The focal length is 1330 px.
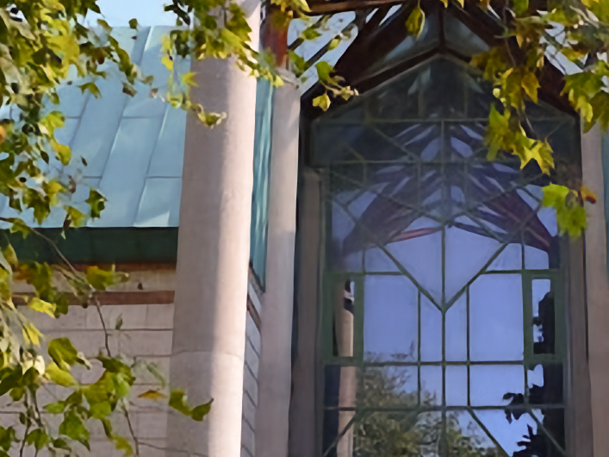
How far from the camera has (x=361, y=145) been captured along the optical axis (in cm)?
1986

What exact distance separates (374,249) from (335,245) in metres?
0.60

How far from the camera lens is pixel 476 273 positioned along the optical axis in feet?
61.7

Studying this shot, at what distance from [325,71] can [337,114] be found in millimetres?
11617

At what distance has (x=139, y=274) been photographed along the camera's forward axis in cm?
1797

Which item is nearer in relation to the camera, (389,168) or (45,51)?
(45,51)

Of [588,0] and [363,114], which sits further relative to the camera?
[363,114]

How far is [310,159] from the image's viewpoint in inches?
785

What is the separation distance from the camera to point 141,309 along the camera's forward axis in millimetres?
17995

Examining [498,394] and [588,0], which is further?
[498,394]

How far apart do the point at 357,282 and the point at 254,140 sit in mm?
3292

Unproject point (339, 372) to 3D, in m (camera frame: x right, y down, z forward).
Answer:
(0.50, 2.02, 18.63)

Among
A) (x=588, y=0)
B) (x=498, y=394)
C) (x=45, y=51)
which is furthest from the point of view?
(x=498, y=394)

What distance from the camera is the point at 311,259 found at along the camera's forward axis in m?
19.4

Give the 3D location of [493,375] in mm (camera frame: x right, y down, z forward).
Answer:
(2617, 2037, 18321)

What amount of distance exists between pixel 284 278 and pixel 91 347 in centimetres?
271

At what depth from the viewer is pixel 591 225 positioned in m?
18.5

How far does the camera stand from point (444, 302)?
61.3 feet

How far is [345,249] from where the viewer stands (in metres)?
19.4

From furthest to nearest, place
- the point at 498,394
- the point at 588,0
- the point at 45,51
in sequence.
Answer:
the point at 498,394
the point at 45,51
the point at 588,0

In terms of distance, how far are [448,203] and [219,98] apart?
4.84 m

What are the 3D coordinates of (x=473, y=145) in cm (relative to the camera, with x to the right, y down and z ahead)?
(250, -123, 1966)

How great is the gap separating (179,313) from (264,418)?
2.92 metres
